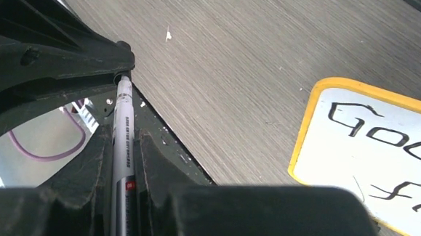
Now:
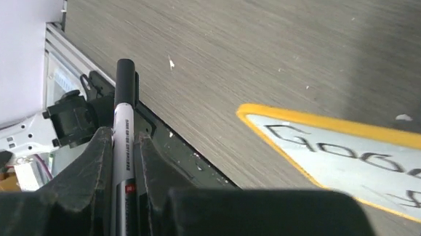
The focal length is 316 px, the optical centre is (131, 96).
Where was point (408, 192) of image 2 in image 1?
[402, 184]
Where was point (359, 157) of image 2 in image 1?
[405, 145]
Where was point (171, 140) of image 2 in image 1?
[141, 110]
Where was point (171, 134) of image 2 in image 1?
[143, 104]
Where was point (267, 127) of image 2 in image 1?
[333, 105]
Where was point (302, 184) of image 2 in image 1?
[266, 171]
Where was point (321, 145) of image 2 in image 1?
[375, 130]
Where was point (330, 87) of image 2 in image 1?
hidden
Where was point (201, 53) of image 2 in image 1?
[206, 33]
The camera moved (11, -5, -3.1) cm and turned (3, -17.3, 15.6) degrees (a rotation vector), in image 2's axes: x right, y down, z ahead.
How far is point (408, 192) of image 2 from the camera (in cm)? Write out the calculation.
Same point in image 1: (402, 184)
Lens distortion: too large to triangulate
Depth ≈ 19.5 cm
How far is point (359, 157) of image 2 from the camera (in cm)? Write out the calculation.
Same point in image 1: (405, 145)
Lens distortion: small
Without the rotation = (405, 145) rotated by (-3, 17.3, -15.6) degrees = (651, 61)
Disparity in x = 651 − 359 = 292 px
Pixels from centre = 651 − 131 = 520 px
Depth = (focal length × move right − pixels from centre × move ahead) / disparity = (316 × 11 − 520 × (-3.1)) / 292 = (3476 − (-1612)) / 292 = 5088 / 292 = 17.4 cm
